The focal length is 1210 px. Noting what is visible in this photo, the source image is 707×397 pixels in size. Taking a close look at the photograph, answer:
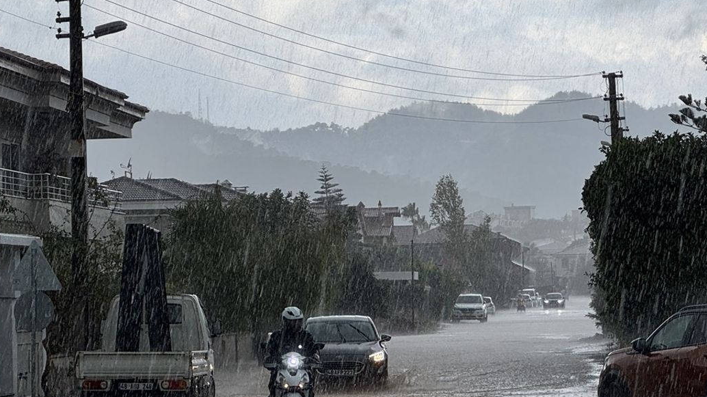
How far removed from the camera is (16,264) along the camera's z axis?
66.0 feet

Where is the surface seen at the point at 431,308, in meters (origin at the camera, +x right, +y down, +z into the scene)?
(4.52, 6.36, 70.06)

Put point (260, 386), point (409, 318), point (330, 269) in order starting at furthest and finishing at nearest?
point (409, 318)
point (330, 269)
point (260, 386)

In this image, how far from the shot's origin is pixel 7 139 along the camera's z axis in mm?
31219

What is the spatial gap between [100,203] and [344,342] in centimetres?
1122

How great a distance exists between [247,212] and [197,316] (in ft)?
55.6

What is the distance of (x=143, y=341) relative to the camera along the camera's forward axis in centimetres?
2049

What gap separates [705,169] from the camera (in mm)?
25305

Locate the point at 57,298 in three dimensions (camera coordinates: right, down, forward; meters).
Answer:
(-5.33, 1.81, 21.85)

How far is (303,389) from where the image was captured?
15205 millimetres

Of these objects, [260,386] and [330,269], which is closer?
[260,386]

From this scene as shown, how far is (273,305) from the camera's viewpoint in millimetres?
37818

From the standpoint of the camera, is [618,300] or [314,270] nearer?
[618,300]

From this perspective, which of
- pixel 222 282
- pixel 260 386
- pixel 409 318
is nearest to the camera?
pixel 260 386

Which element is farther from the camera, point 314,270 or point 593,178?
point 314,270

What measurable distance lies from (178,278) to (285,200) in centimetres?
3127

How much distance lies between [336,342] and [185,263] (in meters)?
12.3

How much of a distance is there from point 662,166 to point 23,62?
48.3 ft

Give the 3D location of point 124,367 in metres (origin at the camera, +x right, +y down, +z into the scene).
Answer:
(-3.31, 2.44, 17.52)

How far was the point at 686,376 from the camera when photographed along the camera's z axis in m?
13.2

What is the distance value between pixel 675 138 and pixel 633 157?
1206 mm

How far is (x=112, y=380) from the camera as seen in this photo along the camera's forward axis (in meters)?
17.4

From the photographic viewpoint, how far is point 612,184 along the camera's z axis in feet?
83.0
